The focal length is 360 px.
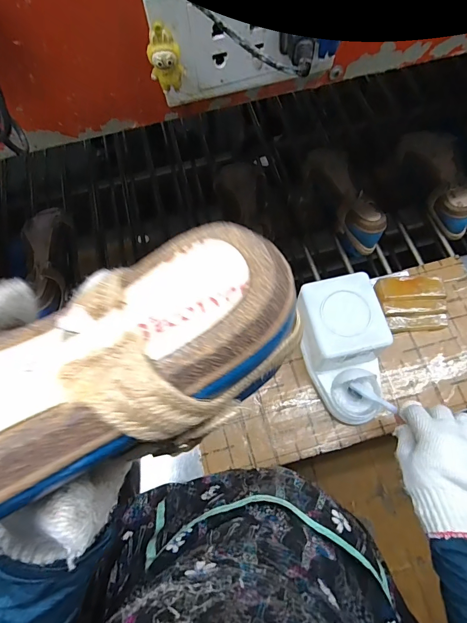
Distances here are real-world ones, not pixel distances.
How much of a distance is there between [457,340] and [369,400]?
18.6 centimetres

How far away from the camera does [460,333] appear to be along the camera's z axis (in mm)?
568

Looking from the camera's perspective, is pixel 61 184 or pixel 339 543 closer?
pixel 339 543

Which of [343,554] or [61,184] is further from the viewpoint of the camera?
[61,184]

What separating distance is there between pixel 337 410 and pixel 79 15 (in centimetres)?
49.0

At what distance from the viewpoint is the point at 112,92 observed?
238mm

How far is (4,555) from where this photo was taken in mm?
204

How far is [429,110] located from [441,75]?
0.244ft

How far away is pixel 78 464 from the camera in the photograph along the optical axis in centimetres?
11.9

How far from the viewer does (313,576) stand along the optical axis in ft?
0.913

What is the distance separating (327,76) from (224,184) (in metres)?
0.451

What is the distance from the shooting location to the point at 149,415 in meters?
0.116

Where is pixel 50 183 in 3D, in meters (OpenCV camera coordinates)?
(-0.577, -0.405, 1.139)

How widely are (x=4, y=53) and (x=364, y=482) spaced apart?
4.406 feet

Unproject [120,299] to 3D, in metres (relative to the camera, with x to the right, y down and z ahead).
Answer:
(-0.042, -0.005, 0.135)

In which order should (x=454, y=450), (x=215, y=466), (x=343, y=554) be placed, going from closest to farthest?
(x=343, y=554) < (x=454, y=450) < (x=215, y=466)

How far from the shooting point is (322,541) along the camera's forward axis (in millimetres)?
337

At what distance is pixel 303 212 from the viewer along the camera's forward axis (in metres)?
1.062

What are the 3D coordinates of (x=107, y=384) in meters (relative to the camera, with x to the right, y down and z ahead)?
(-0.041, 0.024, 0.116)

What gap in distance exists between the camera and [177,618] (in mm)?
171

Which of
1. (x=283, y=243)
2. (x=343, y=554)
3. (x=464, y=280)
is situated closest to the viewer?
(x=343, y=554)

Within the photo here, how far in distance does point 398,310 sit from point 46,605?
53.8cm

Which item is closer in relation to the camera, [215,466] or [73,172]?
[215,466]
